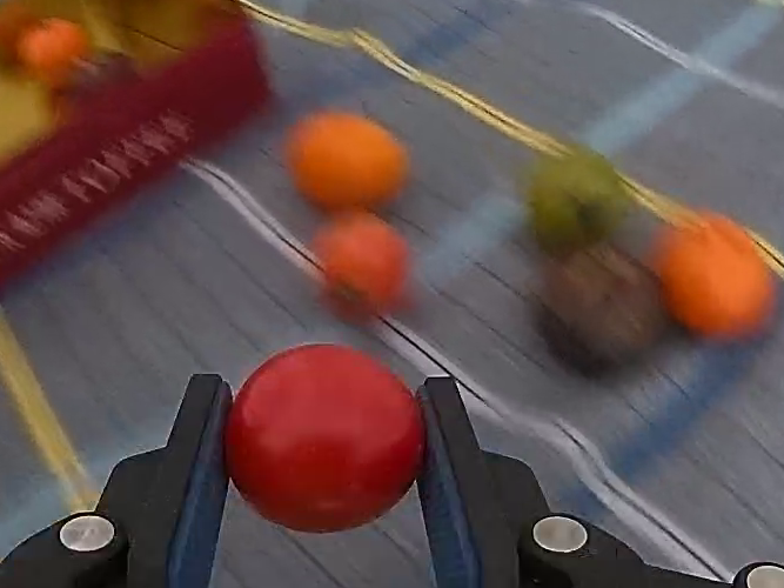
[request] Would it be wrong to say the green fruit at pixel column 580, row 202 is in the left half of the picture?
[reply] yes
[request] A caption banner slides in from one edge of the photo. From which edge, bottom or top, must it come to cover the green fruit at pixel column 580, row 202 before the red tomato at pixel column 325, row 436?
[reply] top
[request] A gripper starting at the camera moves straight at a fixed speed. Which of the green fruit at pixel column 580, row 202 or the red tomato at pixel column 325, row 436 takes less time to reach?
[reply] the red tomato
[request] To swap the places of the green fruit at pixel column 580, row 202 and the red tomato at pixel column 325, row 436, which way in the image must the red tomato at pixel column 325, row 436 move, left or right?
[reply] right
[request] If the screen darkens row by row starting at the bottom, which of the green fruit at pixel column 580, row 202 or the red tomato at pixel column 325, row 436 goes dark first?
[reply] the red tomato
